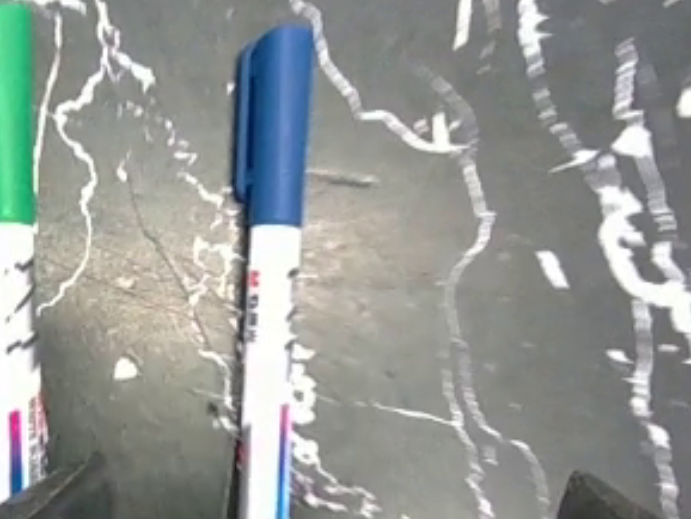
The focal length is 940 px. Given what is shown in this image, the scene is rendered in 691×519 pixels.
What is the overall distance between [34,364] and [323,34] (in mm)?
94

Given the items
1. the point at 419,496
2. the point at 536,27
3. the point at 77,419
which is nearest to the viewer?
the point at 77,419

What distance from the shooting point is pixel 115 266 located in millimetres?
192

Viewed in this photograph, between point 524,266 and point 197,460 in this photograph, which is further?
point 524,266

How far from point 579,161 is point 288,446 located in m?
0.100

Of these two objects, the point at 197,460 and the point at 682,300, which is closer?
the point at 197,460

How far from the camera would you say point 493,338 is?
0.715 feet

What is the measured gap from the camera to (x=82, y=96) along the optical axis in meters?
0.194

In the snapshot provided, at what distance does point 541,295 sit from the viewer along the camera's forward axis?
223mm

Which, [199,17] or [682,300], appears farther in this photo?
[682,300]

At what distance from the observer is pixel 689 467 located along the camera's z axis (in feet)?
0.759

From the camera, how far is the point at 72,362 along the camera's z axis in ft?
0.614

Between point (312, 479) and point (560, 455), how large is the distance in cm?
6.2

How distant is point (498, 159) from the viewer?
223 millimetres

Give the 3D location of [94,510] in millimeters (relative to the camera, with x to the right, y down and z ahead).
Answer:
(-39, 39, 141)

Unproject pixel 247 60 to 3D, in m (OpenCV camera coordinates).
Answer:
(-0.020, -0.041, 0.201)

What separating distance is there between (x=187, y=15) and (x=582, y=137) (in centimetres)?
9.7

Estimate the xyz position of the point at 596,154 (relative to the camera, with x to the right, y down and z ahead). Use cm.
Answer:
(6.1, -2.5, 23.2)

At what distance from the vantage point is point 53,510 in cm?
12.1

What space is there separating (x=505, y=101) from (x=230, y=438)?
0.101 m

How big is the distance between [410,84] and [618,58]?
0.184 ft

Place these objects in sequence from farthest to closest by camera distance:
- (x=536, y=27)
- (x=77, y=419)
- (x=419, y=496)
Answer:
(x=536, y=27) > (x=419, y=496) > (x=77, y=419)

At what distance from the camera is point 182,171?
0.652 ft
